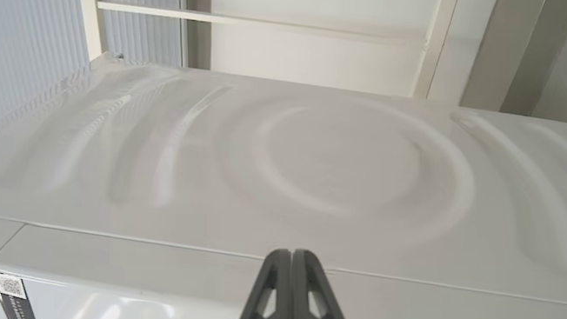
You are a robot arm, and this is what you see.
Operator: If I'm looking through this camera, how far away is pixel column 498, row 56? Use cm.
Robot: roughly 95.2 centimetres
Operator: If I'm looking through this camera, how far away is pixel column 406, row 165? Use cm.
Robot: roughly 43.3 centimetres
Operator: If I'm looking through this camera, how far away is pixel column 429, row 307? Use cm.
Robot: roughly 27.7 centimetres
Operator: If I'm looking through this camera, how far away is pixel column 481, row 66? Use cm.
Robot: roughly 99.7 centimetres
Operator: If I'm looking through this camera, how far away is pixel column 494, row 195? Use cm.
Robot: roughly 40.1 centimetres
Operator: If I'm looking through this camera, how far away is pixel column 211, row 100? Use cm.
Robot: roughly 52.6 centimetres
